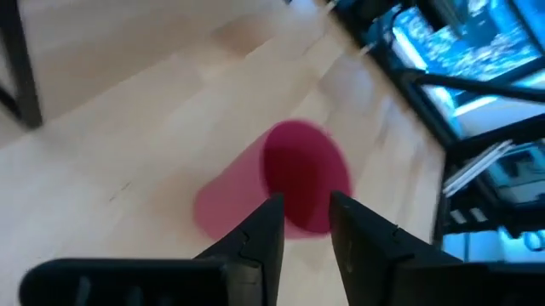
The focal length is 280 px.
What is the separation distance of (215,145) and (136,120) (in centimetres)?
8.2

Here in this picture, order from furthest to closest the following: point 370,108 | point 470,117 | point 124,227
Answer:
point 470,117, point 370,108, point 124,227

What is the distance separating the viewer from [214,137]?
1.017 feet

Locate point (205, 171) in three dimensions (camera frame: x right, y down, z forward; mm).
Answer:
(-73, 16, 289)

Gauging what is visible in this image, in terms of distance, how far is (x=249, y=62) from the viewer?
38.5 centimetres

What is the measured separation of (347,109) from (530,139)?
42.7 centimetres

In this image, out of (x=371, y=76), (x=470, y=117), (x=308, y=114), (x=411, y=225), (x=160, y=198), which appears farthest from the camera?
(x=470, y=117)

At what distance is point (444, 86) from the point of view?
1.971 ft

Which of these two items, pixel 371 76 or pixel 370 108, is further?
pixel 371 76

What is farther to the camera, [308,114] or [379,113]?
[379,113]

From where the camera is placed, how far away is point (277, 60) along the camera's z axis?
1.392 ft

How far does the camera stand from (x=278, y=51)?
43.4 cm

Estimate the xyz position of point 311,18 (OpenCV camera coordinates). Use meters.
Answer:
(0.070, -0.267, 0.531)

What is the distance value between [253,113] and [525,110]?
24.02 inches

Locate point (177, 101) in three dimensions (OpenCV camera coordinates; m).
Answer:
(-0.106, -0.059, 0.299)

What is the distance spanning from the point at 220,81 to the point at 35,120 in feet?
0.62

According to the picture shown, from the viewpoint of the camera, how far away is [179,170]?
0.896 feet

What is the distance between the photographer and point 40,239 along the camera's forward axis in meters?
0.20

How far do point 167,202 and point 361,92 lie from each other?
1.409 feet

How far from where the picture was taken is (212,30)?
1.201 feet

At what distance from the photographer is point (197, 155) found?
0.953 feet

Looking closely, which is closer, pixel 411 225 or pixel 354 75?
pixel 411 225

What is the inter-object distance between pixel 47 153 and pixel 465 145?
75.9 centimetres
